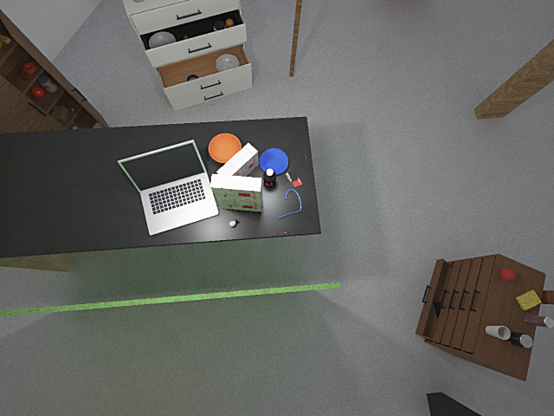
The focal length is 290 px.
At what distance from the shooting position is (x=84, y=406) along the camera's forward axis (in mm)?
1903

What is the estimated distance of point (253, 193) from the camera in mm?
1197

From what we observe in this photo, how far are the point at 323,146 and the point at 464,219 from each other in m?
1.257

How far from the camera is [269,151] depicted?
1540 millimetres

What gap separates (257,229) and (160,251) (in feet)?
3.577

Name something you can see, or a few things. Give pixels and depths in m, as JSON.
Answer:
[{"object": "plate", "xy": [273, 160], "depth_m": 1.537}, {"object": "box", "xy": [238, 192], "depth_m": 1.201}, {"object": "bowl", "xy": [224, 147], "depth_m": 1.549}, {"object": "laptop", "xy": [171, 186], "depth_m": 1.474}]

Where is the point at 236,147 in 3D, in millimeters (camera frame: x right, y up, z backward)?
(-210, 314, -1535)

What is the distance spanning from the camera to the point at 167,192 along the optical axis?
4.804 ft

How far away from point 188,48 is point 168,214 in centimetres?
128.3

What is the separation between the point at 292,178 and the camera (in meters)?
1.518

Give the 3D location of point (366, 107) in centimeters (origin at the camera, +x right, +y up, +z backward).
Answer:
(78.2, 87.3, -256.7)

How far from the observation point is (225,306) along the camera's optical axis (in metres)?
2.093

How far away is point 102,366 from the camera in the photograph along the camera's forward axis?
1969 millimetres

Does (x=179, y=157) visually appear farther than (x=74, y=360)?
No

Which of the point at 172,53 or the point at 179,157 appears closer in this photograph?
the point at 179,157

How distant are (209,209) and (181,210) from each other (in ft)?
0.443

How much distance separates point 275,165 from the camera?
5.019 feet

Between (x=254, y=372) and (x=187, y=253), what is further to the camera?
(x=187, y=253)
